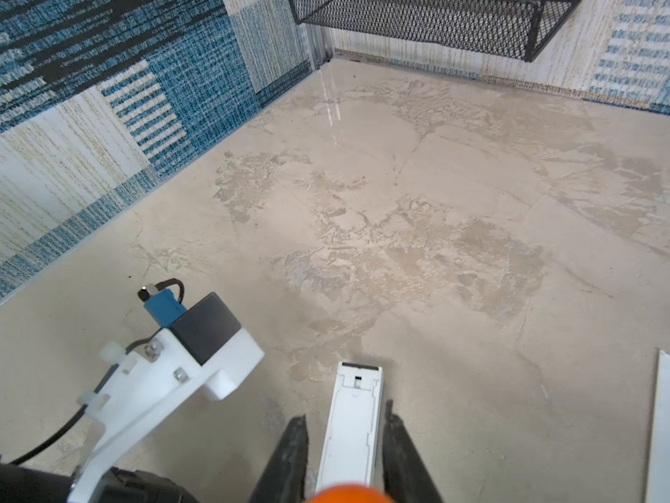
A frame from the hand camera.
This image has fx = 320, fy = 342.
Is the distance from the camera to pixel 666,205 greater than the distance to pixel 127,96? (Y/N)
N
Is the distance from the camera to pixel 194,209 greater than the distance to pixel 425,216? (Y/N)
Y
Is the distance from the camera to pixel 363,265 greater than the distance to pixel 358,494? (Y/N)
Y
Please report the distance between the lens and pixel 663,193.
265 millimeters
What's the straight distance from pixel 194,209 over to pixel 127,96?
189 millimeters
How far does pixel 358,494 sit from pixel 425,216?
263 millimeters
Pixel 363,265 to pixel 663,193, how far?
265 millimeters
